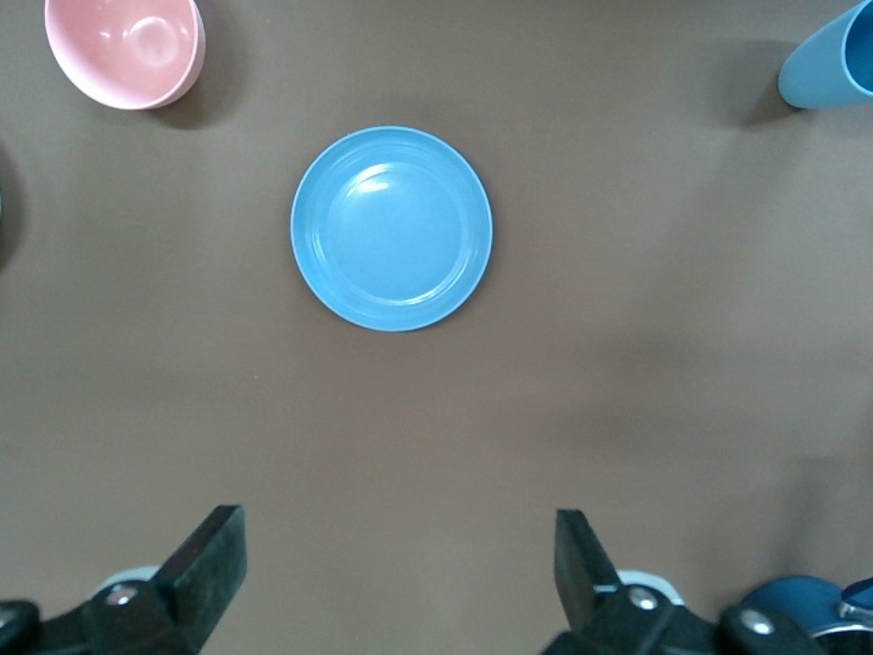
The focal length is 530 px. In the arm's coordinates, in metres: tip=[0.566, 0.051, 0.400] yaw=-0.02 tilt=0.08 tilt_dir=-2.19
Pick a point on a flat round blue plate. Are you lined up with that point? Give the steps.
Flat round blue plate: at (392, 227)
Spot straight below the gripper: (443, 318)
Error right in the picture ≈ -0.051 m
Error up in the picture ≈ 0.093 m
Picture right, in the arm's axes = (cos(yaw), sin(yaw)) = (cos(-0.02), sin(-0.02)) = (1.000, -0.020)
Picture up, in the arm's axes = (-sin(yaw), cos(yaw)) = (0.020, 1.000)
Move = error right · picture right + error up · picture up = -0.051 · (1.000, -0.020) + 0.093 · (0.020, 1.000) = (-0.049, 0.094) m
Target = tip + move = (0.566, 0.051) + (-0.049, 0.094) = (0.517, 0.145) m
Length of the move = √((-0.049)² + 0.094²) = 0.106 m
Lined up (within 0.02 m)? 0.106 ≥ 0.02, so no
